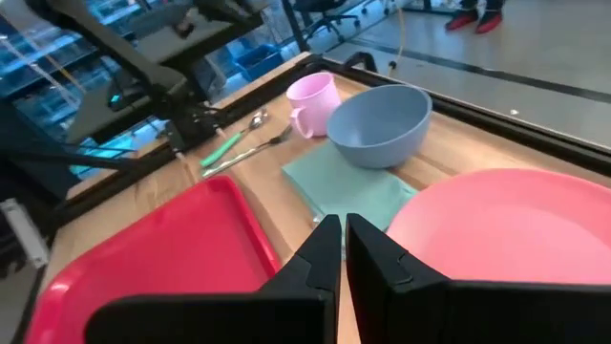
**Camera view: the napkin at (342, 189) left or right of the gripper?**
With respect to the fingers, the napkin at (342, 189) is located on the right.

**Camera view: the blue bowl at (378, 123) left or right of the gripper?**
With respect to the fingers, the blue bowl at (378, 123) is located on the right.

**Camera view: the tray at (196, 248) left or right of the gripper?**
With respect to the fingers, the tray at (196, 248) is located on the left.

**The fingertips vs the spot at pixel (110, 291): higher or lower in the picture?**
The fingertips are higher in the picture.

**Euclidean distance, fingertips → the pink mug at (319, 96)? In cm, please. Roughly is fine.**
The pink mug at (319, 96) is located 42 cm from the end effector's fingertips.

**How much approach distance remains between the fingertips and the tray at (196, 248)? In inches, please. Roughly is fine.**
Projected onto the approach axis, the distance from the fingertips to the tray at (196, 248) comes to 12 in.

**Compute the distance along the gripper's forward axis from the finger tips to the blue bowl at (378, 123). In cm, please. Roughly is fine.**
Moving straight along its axis, the tool tip reaches the level of the blue bowl at (378, 123) after 40 cm.

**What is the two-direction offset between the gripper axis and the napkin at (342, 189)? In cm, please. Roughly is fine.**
To line the gripper up with the napkin at (342, 189) in its own frame, it should move 3 cm to the right and 12 cm down.

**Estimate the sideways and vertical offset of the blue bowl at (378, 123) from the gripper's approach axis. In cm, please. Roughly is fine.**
The sideways and vertical offset from the gripper's axis to the blue bowl at (378, 123) is 10 cm to the right and 4 cm down.

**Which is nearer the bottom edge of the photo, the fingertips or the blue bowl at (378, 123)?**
The fingertips are closer to the bottom edge than the blue bowl at (378, 123).

